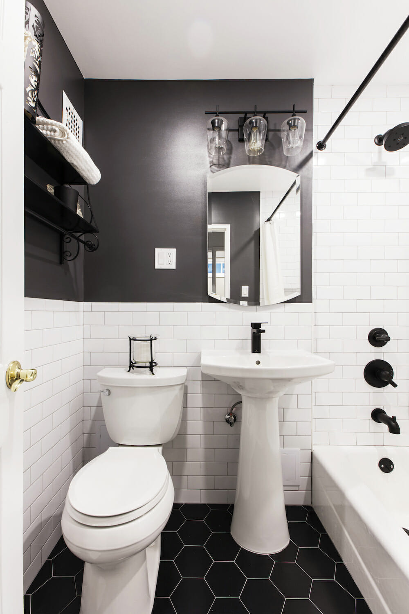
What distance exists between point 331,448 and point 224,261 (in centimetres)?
119

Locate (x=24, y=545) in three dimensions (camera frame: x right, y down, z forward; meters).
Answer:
(-0.67, 0.89, 1.17)

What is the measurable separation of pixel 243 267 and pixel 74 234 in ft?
3.02

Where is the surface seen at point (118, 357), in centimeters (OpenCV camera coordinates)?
(-48, 28, 175)

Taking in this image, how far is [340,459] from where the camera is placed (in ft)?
5.31

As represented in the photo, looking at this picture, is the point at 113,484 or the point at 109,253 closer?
the point at 113,484

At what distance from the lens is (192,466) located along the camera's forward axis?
68.6 inches

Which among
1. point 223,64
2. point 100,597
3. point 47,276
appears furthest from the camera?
point 223,64

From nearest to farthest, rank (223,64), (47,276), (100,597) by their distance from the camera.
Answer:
(100,597) < (47,276) < (223,64)

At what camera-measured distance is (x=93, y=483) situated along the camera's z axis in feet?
3.60

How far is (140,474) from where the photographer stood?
1161 mm

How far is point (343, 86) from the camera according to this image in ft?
5.85

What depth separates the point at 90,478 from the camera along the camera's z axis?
112 centimetres

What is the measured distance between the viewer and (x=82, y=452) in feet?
5.74

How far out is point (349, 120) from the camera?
1.77 meters

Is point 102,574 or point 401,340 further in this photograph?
point 401,340

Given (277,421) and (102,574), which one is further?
(277,421)

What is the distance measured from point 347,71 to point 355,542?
226 centimetres

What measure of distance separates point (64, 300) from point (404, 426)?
1961 mm

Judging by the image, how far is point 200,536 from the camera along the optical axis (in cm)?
150

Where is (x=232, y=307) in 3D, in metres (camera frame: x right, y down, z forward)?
(0.16, 0.00, 1.75)

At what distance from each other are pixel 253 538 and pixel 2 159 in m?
1.69

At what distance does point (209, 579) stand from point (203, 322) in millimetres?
1126
